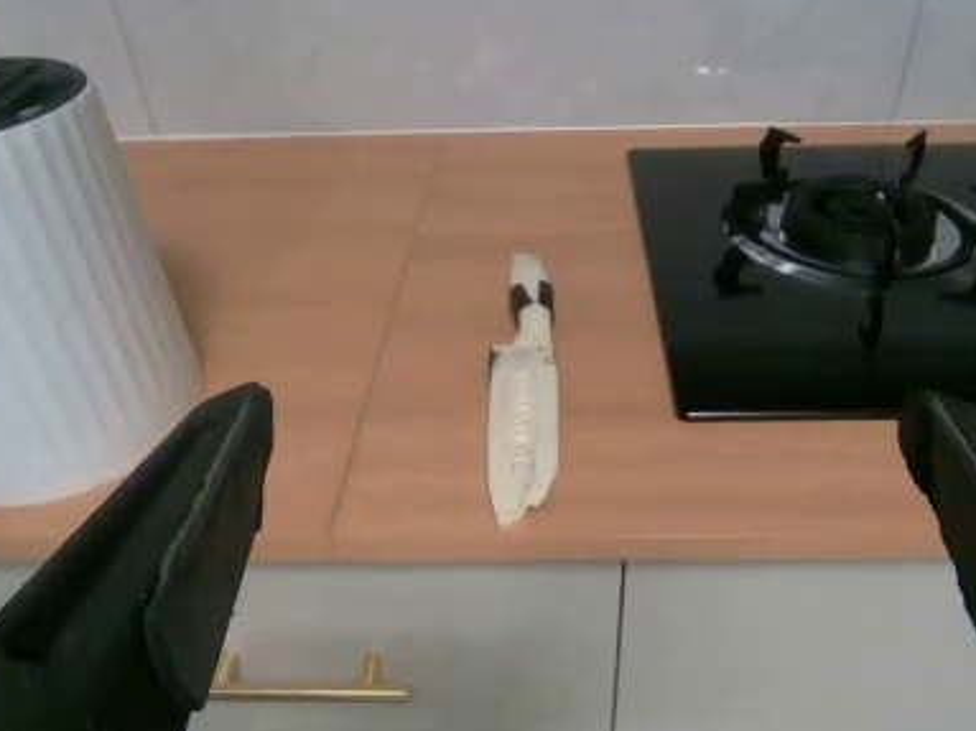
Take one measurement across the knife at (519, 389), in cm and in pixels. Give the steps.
True size ≈ 4.2 cm
Edge pixels: (490, 389), (556, 389)
Apparent size = 556 − 490 = 66 px
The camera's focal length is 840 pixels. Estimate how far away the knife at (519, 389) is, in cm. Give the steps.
Depth = focal length × true size / apparent size = 840 × 4.2 / 66 = 53.5 cm
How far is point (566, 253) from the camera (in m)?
0.692
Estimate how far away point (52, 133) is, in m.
0.390
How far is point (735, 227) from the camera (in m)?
0.709
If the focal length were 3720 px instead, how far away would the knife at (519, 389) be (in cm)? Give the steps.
Depth = focal length × true size / apparent size = 3720 × 4.2 / 66 = 236.7 cm
